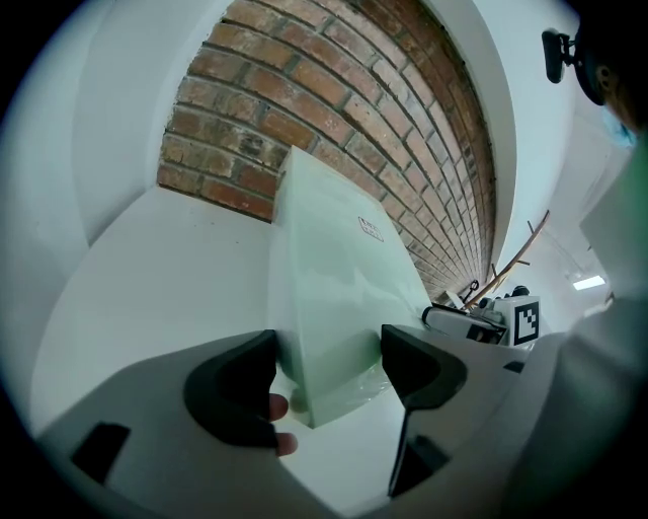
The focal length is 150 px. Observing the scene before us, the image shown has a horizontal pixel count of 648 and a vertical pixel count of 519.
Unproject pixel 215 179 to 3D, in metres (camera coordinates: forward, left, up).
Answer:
(0.258, 0.226, 0.158)

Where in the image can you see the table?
(152,284)

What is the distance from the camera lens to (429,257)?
2.483 feet

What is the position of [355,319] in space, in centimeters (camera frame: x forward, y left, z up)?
(9.6, -2.0, -4.2)

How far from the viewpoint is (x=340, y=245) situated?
11.6 cm

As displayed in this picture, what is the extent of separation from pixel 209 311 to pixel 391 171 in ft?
1.58

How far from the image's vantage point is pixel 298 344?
0.07 meters

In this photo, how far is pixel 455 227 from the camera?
642 millimetres

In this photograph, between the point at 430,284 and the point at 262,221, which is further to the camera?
the point at 430,284

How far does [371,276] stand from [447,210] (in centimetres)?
66.8

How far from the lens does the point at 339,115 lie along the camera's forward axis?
24.3cm

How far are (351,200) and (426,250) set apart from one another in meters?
0.72

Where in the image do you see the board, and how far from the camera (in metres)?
(344, 295), 0.099 metres

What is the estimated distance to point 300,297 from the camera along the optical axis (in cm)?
8.2

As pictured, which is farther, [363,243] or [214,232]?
[214,232]

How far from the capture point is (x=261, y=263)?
26.5 centimetres

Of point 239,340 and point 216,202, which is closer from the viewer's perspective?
point 239,340

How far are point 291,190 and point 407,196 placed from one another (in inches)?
17.60

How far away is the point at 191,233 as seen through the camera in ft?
0.68
